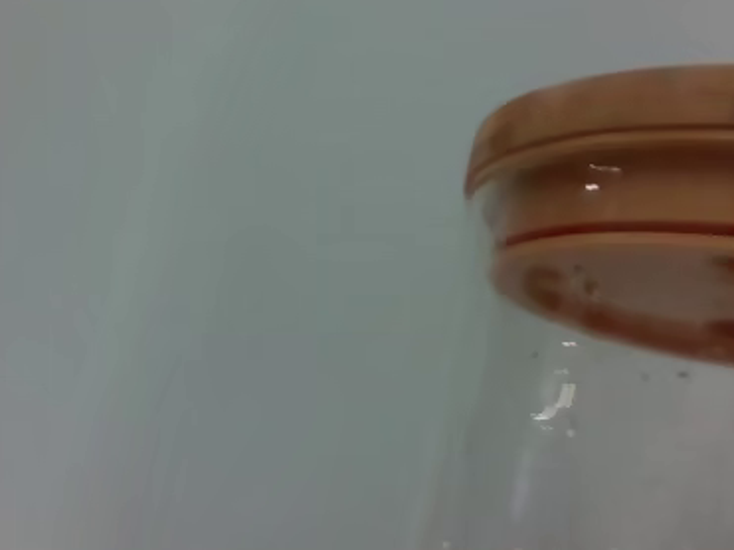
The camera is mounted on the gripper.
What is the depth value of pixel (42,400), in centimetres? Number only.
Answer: 41.3
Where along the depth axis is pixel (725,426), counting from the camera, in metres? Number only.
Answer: 0.362
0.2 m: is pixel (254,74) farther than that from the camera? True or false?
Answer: true
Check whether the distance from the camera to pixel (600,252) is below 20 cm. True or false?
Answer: false
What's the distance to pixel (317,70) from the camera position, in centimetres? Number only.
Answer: 41.5
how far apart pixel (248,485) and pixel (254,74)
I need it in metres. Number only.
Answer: 0.142
